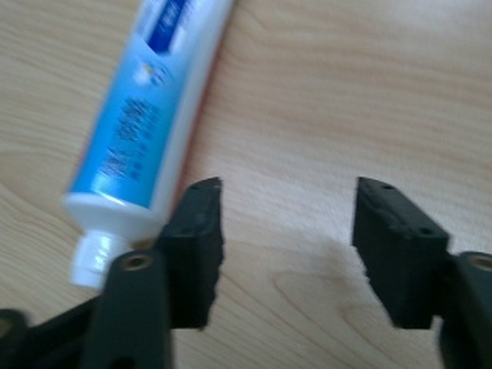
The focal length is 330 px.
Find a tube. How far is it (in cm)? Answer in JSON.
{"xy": [145, 122], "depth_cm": 12.2}
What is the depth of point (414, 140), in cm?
14.9
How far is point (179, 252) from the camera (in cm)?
7.3
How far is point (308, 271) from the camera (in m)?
0.13
